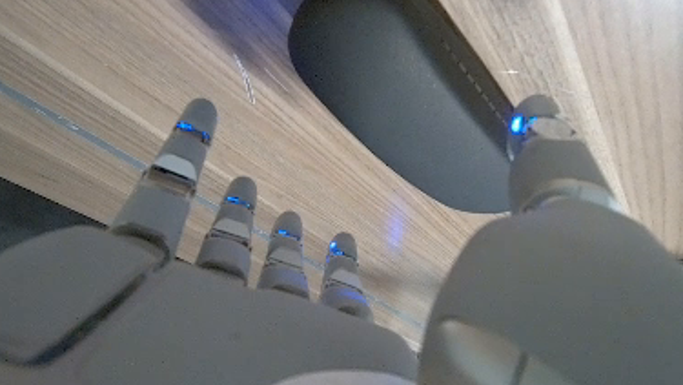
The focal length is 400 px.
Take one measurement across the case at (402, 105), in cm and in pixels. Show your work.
Real span ≈ 7.5 cm
Opposite edges: (363, 145), (466, 42)
Span in the image = sqrt((466 - 363)^2 + (145 - 42)^2) = 146 px
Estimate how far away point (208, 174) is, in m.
0.357
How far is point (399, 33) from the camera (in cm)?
16.1
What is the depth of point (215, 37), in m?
0.211
